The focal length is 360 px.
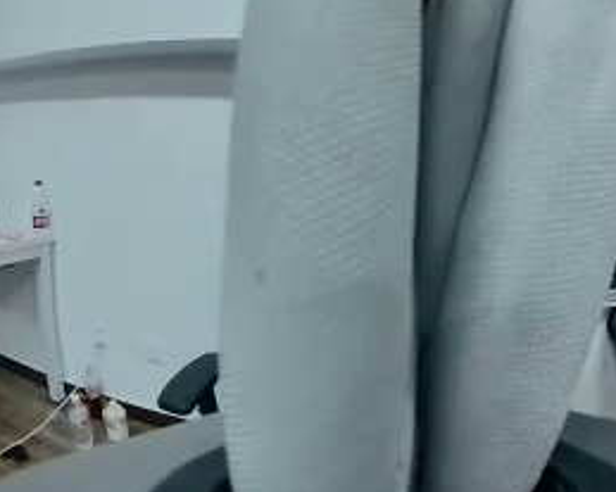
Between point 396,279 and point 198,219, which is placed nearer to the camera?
point 396,279

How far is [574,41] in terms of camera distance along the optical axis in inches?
1.83

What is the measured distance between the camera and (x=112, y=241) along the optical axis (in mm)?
1314

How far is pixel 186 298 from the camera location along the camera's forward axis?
1283mm

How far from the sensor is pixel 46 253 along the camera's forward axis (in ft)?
4.430

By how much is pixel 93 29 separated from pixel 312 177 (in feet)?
4.839

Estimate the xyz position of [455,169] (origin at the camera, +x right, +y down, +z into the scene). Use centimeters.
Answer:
(2.8, -1.4, 6.3)

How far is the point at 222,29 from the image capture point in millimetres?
979

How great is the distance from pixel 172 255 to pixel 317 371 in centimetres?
130.1

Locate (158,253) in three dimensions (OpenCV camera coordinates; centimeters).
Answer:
(-53.6, 2.9, 127.8)

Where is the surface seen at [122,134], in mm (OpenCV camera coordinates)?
(-687, -394, 1243)

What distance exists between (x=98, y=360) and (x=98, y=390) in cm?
14.9

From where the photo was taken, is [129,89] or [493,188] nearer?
[493,188]

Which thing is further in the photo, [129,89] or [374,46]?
[129,89]

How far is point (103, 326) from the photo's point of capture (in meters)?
1.391

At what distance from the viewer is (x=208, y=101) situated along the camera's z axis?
115.6 centimetres

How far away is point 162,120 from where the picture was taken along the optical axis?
3.939 ft

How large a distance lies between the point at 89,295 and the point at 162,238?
0.445m

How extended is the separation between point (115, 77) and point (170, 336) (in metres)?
0.979

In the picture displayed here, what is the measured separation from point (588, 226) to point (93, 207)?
1536 millimetres

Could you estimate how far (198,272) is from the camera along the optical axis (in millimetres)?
1253
